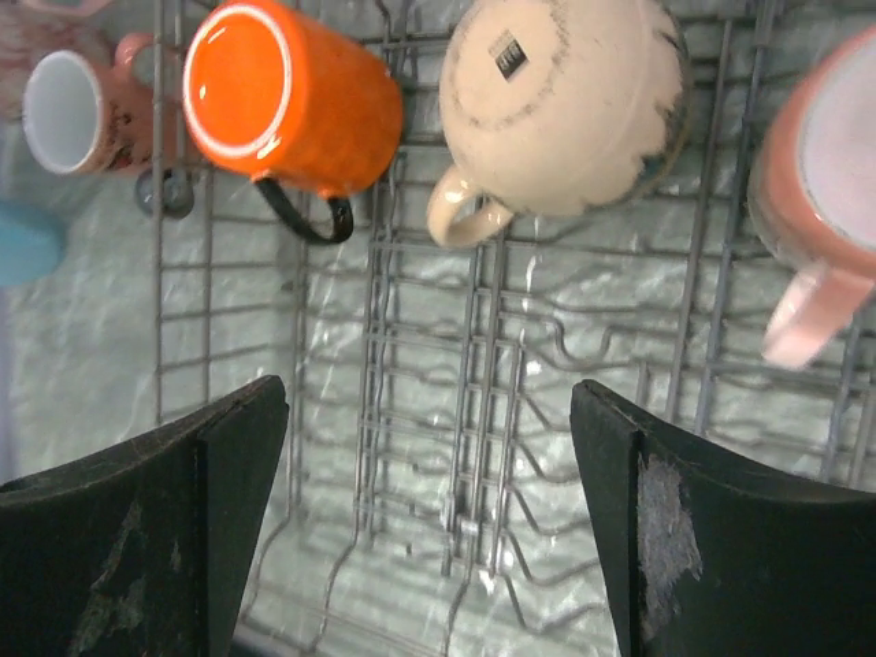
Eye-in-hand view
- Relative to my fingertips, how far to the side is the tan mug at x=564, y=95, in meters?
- 0.043 meters to the right
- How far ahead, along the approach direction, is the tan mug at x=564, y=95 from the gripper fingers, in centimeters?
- Approx. 9.8 centimeters
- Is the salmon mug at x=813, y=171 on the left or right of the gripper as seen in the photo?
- Right
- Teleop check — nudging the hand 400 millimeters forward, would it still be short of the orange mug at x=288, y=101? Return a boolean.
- False
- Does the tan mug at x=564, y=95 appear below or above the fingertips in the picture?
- Above
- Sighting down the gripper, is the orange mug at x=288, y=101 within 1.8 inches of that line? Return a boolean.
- False
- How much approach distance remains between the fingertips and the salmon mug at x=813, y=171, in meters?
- Approx. 0.061 meters
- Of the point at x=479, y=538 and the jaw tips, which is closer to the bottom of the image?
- The point at x=479, y=538
